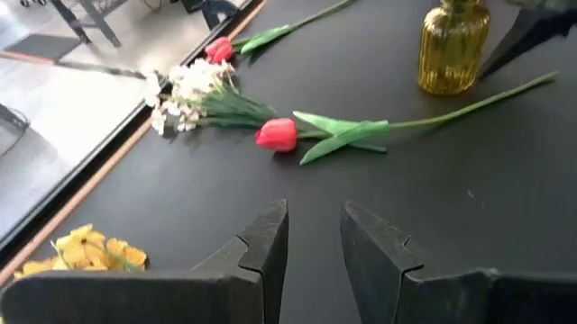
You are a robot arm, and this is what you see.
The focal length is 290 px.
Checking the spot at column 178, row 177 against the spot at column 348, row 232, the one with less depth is the spot at column 348, row 232.
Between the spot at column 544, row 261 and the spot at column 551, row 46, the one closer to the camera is the spot at column 544, row 261.
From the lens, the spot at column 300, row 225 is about 10.8 in away.
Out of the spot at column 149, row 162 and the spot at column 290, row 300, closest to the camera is the spot at column 290, row 300.
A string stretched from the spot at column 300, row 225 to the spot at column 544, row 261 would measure 7.3 in.
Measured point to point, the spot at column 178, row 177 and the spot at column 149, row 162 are 2.4 in apart.
